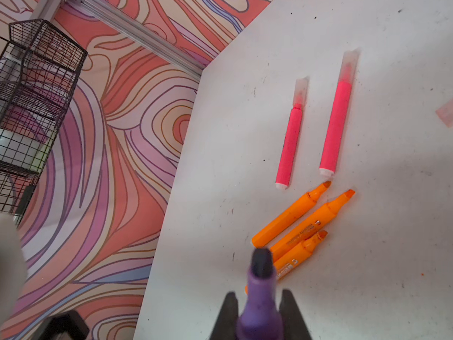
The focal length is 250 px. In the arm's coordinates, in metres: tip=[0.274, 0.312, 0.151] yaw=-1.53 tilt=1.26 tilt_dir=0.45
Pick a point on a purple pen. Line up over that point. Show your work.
Purple pen: at (258, 327)
Where the gripper would land: (252, 304)
Gap right in the image ≈ 0.021 m
Gap up in the image ≈ -0.008 m
Image right, in the arm's axes = (cos(yaw), sin(yaw)) = (cos(-1.53), sin(-1.53)) = (0.041, -0.999)
Image up, in the arm's axes = (-sin(yaw), cos(yaw)) = (0.999, 0.041)
Move = gap right * image right + gap up * image up = 0.021 * (0.041, -0.999) + (-0.008) * (0.999, 0.041) = (-0.007, -0.021) m
Goal = tip + move = (0.274, 0.312) + (-0.007, -0.021) = (0.267, 0.291) m
Distance to move = sqrt((-0.007)^2 + (-0.021)^2) = 0.022 m
Lined up already (within 0.02 m)? 0.022 >= 0.02, so no
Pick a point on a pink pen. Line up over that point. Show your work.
Pink pen: at (334, 131)
Where the gripper would land: (252, 304)
Gap right in the image ≈ -0.016 m (as if seen from straight overhead; perspective puts the point's pixel right of the landing spot)
Gap up in the image ≈ 0.158 m
Image right, in the arm's axes = (cos(yaw), sin(yaw)) = (cos(-1.53), sin(-1.53)) = (0.041, -0.999)
Image up, in the arm's axes = (-sin(yaw), cos(yaw)) = (0.999, 0.041)
Move = gap right * image right + gap up * image up = -0.016 * (0.041, -0.999) + 0.158 * (0.999, 0.041) = (0.157, 0.022) m
Goal = tip + move = (0.274, 0.312) + (0.157, 0.022) = (0.431, 0.334) m
Distance to move = sqrt(0.157^2 + 0.022^2) = 0.159 m
Lined up already (within 0.02 m)? 0.159 >= 0.02, so no
